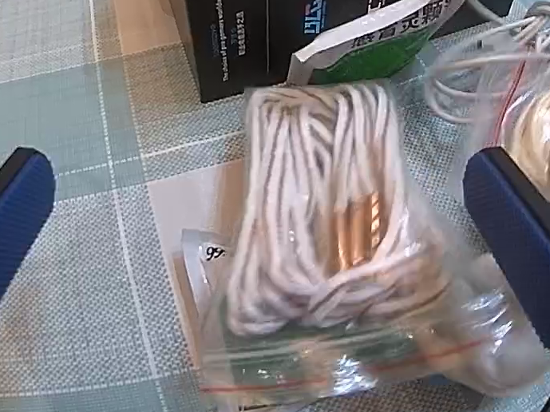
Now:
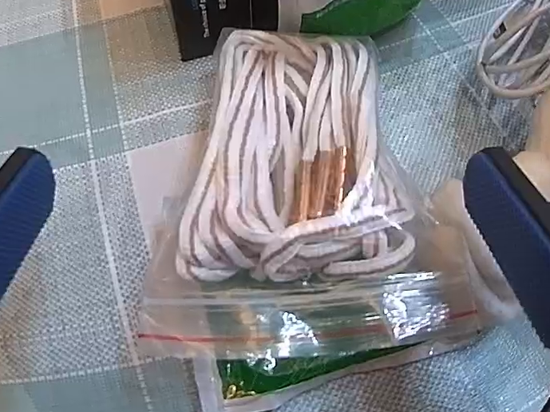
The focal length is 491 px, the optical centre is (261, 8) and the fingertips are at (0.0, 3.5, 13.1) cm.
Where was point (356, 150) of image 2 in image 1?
[385, 196]
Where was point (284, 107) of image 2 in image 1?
[313, 160]
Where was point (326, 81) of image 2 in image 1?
[349, 128]
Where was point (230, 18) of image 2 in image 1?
[248, 64]
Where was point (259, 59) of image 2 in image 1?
[284, 115]
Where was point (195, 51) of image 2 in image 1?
[214, 93]
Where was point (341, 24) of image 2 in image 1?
[358, 71]
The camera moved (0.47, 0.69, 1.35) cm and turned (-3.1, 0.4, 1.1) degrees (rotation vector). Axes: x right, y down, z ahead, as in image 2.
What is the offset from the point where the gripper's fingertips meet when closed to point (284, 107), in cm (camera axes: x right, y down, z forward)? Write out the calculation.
In image 1: (313, 160)
Lens distortion: too large to triangulate
Estimated depth ~ 14.0 cm
Right of the camera = (x - centre x) * depth / focal length = (284 - 261) * 14.0 / 491 = 0.7 cm
Down from the camera = (y - centre y) * depth / focal length = (107 - 8) * 14.0 / 491 = 2.8 cm
From the fingertips = (right, down, depth) - fingertips = (0.7, 2.8, 14.0) - (0.0, 3.5, 13.1) = (0.7, -0.7, 0.9) cm
Between the fingers? maybe
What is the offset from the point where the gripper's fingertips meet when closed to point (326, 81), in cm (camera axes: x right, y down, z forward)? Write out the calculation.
In image 1: (349, 128)
Lens distortion: too large to triangulate
Estimated depth ~ 14.8 cm
Right of the camera = (x - centre x) * depth / focal length = (326 - 261) * 14.8 / 491 = 2.0 cm
Down from the camera = (y - centre y) * depth / focal length = (81 - 8) * 14.8 / 491 = 2.2 cm
From the fingertips = (right, down, depth) - fingertips = (2.0, 2.2, 14.8) - (0.0, 3.5, 13.1) = (2.0, -1.3, 1.7) cm
Between the fingers? no
